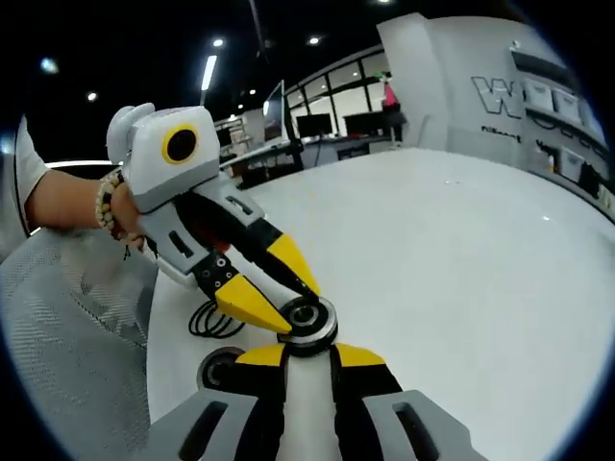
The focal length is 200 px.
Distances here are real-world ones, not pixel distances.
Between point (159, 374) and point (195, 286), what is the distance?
98 millimetres

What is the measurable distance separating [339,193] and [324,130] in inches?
96.32

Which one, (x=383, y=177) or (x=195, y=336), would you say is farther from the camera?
(x=383, y=177)

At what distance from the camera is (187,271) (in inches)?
4.12

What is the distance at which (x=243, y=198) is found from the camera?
152 millimetres

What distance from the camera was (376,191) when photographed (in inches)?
14.71

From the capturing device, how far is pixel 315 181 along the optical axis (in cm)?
52.5

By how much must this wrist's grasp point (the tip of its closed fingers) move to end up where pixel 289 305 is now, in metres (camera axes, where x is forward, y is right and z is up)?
(0.012, -0.018, 0.018)

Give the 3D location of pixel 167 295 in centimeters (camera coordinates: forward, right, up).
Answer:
(20.0, -17.6, -6.4)

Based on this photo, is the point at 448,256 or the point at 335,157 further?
the point at 335,157

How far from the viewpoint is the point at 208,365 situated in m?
0.100

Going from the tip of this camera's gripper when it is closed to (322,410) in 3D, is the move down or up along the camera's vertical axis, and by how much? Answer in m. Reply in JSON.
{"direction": "down", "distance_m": 0.032}

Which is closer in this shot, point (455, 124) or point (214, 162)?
point (214, 162)

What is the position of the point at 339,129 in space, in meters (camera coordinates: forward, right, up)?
(3.487, 0.577, 2.241)

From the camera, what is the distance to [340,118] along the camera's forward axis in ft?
10.910

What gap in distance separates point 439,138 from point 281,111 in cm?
171.8

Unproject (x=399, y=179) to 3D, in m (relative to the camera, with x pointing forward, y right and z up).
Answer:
(0.429, 0.210, 0.153)

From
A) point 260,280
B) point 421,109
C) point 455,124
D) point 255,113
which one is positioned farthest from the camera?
point 255,113

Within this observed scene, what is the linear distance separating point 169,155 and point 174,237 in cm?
5.4

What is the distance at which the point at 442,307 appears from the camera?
0.417 feet

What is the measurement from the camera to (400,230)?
236 mm

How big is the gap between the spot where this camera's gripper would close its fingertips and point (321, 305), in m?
0.021

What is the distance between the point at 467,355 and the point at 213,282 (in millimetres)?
168

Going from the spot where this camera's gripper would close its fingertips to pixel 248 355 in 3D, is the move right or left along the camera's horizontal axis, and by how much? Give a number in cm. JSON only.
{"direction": "left", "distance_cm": 3.5}

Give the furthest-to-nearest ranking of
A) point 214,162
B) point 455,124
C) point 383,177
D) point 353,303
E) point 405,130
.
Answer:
point 405,130 > point 455,124 > point 383,177 > point 353,303 > point 214,162

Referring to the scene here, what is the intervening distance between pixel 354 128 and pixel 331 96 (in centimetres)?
107.0

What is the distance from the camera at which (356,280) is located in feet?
0.577
